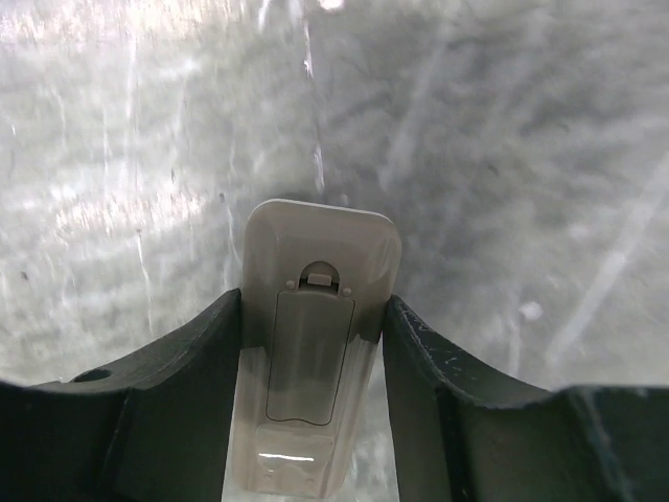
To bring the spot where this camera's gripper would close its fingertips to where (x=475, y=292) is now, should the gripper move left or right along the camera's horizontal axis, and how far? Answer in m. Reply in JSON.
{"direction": "right", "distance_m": 0.064}

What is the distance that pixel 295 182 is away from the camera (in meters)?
0.14

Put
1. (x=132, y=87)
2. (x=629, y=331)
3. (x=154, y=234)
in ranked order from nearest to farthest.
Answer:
(x=132, y=87), (x=154, y=234), (x=629, y=331)

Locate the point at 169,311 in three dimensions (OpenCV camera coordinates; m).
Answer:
(-0.063, 0.022, 0.157)

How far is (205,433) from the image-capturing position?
0.10 m

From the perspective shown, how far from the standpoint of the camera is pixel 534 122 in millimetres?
141

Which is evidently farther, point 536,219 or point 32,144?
point 536,219

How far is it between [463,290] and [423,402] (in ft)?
0.29

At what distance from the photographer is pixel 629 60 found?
13.6cm

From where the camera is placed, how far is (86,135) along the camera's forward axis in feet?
0.42

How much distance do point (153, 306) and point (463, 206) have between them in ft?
0.40

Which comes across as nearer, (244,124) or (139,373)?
(139,373)

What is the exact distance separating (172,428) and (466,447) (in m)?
0.06

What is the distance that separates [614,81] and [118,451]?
0.17 m

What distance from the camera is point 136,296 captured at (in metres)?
0.15

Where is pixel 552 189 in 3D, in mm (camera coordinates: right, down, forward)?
(82, -24, 153)

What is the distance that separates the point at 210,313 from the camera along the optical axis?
0.12 metres

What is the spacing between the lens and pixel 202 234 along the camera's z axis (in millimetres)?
145

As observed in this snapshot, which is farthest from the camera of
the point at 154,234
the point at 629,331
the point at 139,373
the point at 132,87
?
the point at 629,331

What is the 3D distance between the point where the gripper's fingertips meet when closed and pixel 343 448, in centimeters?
6.1

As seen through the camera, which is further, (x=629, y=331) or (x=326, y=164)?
(x=629, y=331)

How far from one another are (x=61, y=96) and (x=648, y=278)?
232 mm

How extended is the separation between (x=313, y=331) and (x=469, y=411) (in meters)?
0.08

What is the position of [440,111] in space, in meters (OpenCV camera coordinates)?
(0.036, -0.048, 0.136)

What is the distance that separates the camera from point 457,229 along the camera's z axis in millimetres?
155

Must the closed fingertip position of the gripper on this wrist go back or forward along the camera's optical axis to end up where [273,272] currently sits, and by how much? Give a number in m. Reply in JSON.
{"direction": "back", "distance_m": 0.024}

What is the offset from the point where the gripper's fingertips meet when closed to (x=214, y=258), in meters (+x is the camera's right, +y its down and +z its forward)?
(-0.037, -0.016, 0.000)
